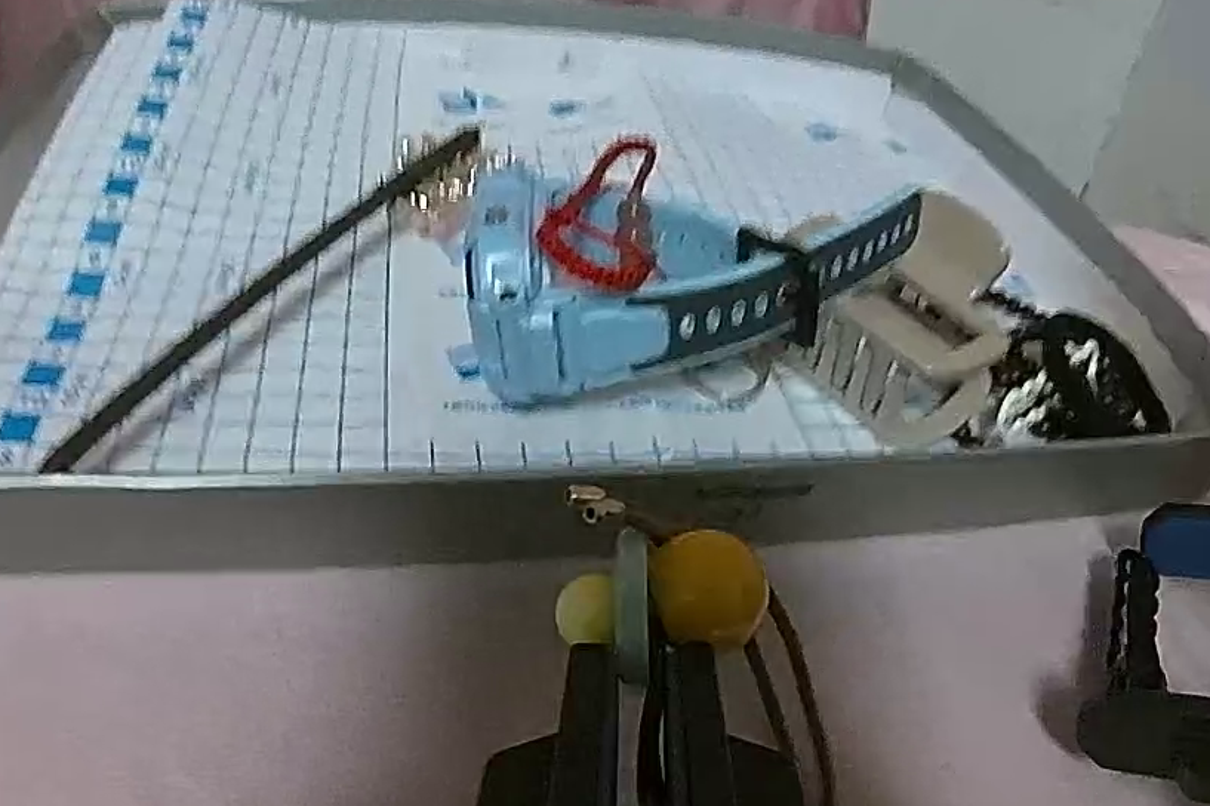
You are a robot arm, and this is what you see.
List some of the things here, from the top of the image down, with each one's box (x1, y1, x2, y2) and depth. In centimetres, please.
red hair tie: [535, 136, 658, 292]; 17.9 cm
light blue watch: [461, 164, 921, 406]; 18.1 cm

